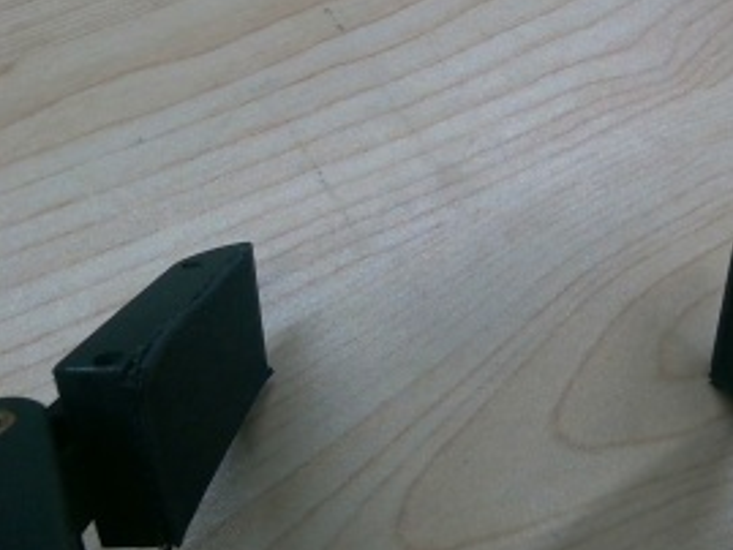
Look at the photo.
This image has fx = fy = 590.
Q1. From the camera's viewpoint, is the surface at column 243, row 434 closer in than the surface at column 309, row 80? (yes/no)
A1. yes

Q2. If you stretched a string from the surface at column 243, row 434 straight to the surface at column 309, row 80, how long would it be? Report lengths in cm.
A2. 7.5 centimeters

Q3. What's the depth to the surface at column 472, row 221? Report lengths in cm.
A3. 11.1 centimeters

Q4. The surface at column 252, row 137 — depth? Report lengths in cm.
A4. 12.4 centimeters

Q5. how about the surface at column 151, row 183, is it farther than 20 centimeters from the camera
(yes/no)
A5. no

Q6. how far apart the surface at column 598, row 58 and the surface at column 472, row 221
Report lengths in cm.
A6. 5.1 centimeters

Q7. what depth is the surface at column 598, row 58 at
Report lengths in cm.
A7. 12.5 centimeters

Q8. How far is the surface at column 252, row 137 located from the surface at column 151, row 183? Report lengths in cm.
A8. 2.1 centimeters

